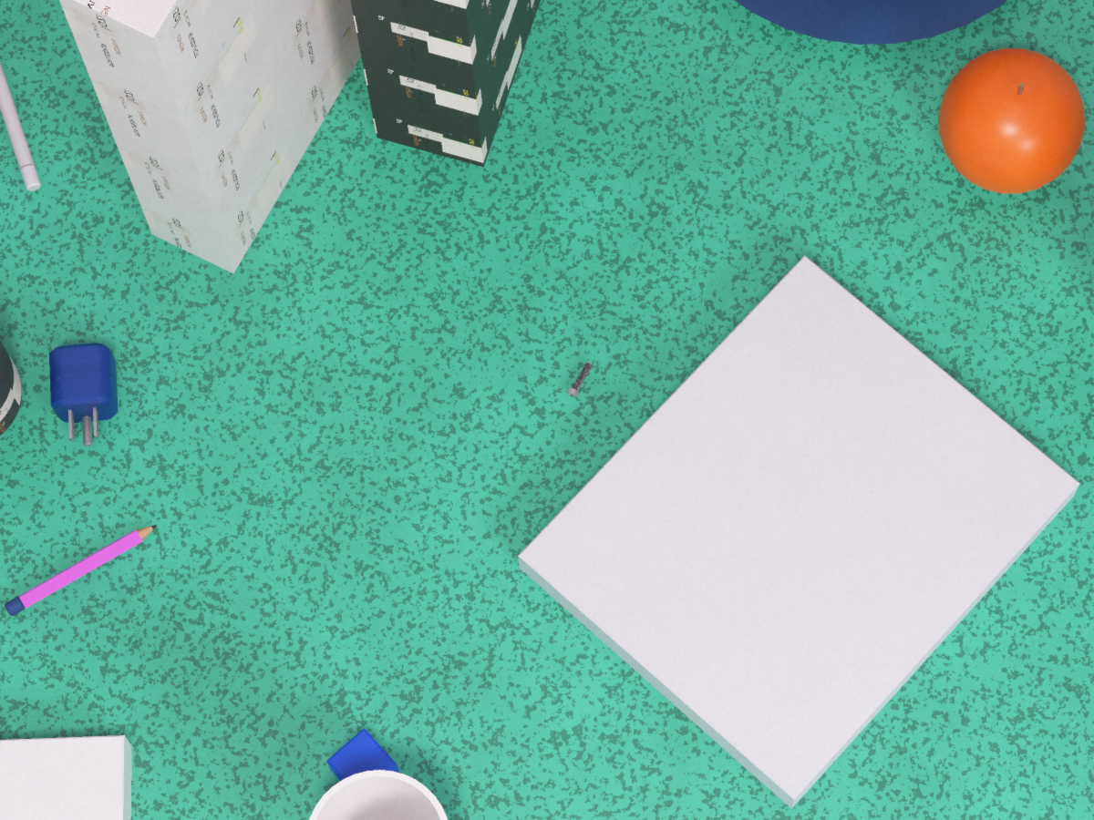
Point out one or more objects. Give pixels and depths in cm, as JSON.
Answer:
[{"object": "box", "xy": [798, 528], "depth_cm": 153.8}, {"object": "pencil", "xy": [77, 570], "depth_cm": 155.8}]

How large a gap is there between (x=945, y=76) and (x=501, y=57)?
0.245 meters

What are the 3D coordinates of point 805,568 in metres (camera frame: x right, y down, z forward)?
(0.130, 0.080, 1.531)

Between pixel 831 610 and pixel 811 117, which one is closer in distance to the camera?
pixel 831 610

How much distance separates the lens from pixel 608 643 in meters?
1.539

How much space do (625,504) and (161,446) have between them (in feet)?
0.809

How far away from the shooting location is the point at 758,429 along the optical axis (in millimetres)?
1555

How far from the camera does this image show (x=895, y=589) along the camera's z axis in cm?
152.7

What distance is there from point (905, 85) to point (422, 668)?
1.351ft

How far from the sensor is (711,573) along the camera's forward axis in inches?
60.30

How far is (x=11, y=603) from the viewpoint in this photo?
5.096ft

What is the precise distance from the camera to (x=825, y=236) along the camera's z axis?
1.615 meters

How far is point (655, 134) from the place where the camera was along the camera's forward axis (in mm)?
1636

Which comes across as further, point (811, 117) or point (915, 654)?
point (811, 117)

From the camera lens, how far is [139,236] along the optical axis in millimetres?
1624

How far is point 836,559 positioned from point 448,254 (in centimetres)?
26.7

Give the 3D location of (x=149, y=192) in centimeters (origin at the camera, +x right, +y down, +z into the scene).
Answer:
(-20.4, -11.1, 155.7)
